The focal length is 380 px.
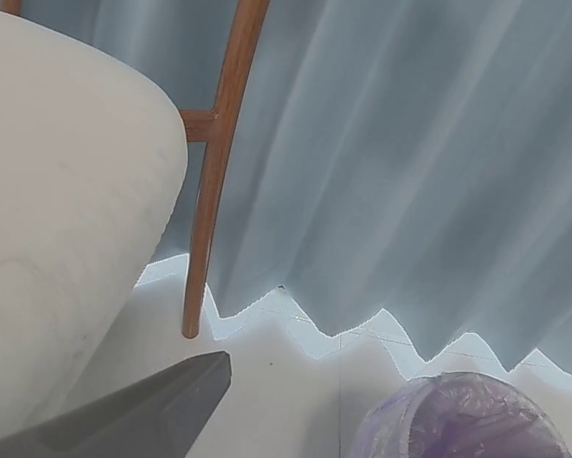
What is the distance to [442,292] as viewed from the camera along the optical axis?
669mm

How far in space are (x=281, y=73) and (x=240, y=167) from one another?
0.130 metres

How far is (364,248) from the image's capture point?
570 mm

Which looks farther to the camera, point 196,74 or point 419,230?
point 419,230

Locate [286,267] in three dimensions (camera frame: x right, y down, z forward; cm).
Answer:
(-0.1, 6.4, 66.1)

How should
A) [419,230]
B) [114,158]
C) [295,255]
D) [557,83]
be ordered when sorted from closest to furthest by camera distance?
[114,158] < [557,83] < [419,230] < [295,255]

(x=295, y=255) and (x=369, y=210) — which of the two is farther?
(x=295, y=255)

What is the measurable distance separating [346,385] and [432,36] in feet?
1.870

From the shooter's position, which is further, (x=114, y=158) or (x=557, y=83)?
(x=557, y=83)

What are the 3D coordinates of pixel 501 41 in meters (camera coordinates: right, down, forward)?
(0.229, -0.205, 0.340)

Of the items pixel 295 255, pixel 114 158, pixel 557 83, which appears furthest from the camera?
pixel 295 255

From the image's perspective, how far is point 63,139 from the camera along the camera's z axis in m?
0.207

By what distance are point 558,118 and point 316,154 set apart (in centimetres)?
35.2

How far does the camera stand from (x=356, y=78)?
1.445 ft

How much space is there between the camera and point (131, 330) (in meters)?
0.650

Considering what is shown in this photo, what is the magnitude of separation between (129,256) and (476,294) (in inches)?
24.16

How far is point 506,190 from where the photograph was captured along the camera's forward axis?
0.535 m

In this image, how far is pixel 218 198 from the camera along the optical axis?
459 millimetres

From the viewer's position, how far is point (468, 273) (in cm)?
63.7

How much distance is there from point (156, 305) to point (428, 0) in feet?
2.094

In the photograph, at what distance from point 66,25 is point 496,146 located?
0.640 meters

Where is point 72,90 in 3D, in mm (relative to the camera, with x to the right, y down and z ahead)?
(-152, -88, 250)

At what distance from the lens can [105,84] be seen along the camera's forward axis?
0.273 metres
